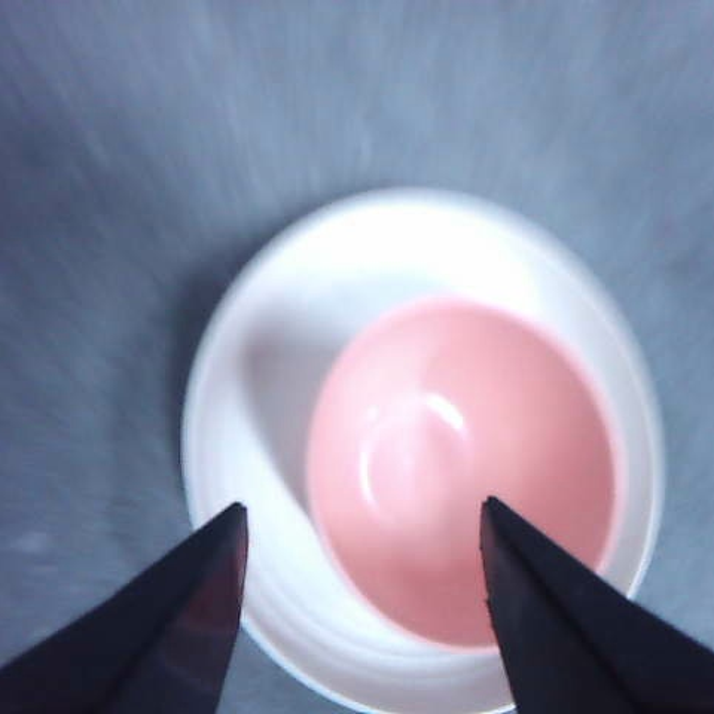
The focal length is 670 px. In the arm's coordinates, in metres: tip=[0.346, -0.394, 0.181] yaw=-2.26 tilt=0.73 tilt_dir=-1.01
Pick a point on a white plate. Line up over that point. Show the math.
White plate: pixel (377, 252)
Going straight down, the gripper lands at: (265, 556)
Error right in the image ≈ 0.039 m
Error up in the image ≈ 0.124 m
Image right, in the arm's axes = (cos(yaw), sin(yaw)) = (cos(-2.26), sin(-2.26)) = (-0.636, -0.772)
Image up, in the arm's axes = (-sin(yaw), cos(yaw)) = (0.772, -0.636)
Move = error right × image right + error up × image up = 0.039 × (-0.636, -0.772) + 0.124 × (0.772, -0.636) = (0.071, -0.109) m
Target = tip + move = (0.346, -0.394) + (0.071, -0.109) = (0.417, -0.503) m
Distance to move = √(0.071² + (-0.109)²) = 0.130 m
Lined up before the move (within 0.02 m)? 0.130 ≥ 0.02, so no
